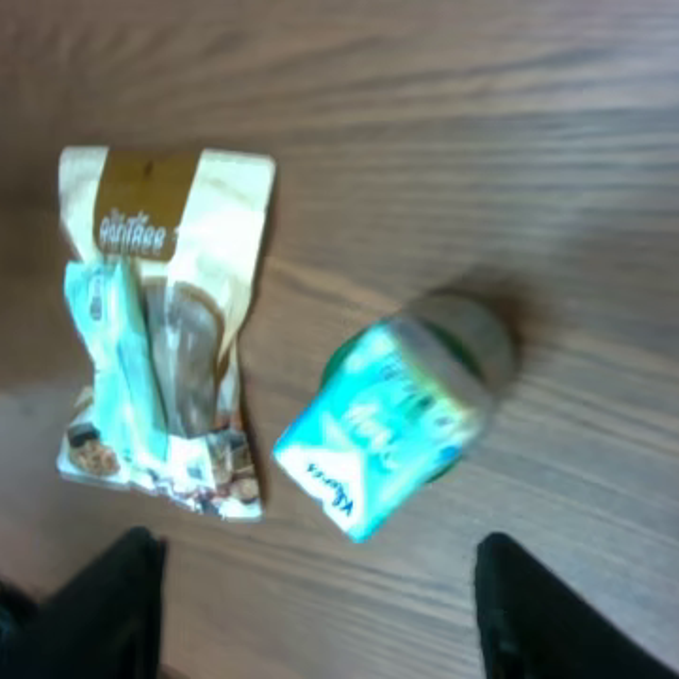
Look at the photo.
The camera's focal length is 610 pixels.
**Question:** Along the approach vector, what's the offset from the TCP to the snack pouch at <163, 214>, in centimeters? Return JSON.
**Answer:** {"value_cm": 26.3}

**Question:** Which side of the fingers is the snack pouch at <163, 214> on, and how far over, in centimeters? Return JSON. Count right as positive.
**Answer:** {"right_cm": -9.7}

